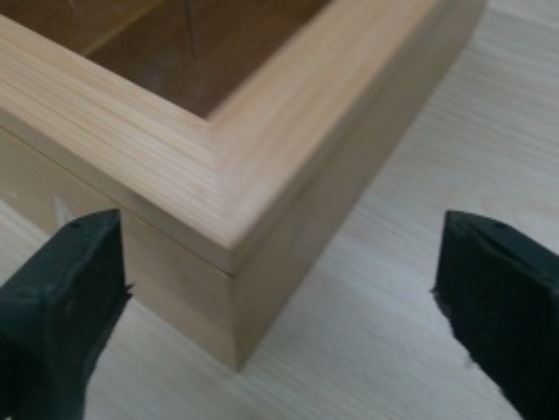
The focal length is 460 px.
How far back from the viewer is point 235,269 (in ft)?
0.326

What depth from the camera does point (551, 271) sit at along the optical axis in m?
0.074

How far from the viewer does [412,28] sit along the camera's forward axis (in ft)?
0.448

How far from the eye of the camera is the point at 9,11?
0.175 meters

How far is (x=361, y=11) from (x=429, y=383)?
0.122m

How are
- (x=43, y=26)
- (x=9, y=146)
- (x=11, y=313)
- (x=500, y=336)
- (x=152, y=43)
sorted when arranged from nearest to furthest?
1. (x=11, y=313)
2. (x=500, y=336)
3. (x=9, y=146)
4. (x=152, y=43)
5. (x=43, y=26)

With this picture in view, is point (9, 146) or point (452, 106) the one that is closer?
point (9, 146)

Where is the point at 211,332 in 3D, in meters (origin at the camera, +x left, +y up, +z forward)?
(0.021, -0.037, 0.139)

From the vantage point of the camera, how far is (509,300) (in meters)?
0.078

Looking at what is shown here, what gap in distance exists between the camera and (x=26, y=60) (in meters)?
0.116

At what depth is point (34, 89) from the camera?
111mm

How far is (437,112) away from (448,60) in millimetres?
26

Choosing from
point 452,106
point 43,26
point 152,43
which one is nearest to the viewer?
point 152,43

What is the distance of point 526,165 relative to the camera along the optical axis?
0.710 ft

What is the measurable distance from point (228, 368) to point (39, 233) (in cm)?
9.7

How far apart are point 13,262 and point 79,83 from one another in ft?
0.323

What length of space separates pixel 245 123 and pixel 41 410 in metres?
0.072

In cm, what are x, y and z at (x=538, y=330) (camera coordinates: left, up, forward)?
(-3.9, -1.8, 7.2)

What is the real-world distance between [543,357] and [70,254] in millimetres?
75

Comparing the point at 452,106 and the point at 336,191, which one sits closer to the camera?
the point at 336,191

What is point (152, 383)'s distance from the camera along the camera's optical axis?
0.153 m

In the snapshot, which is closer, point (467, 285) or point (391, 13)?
point (467, 285)

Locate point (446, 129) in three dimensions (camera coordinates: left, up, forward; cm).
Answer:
(-7.9, 3.8, 22.6)
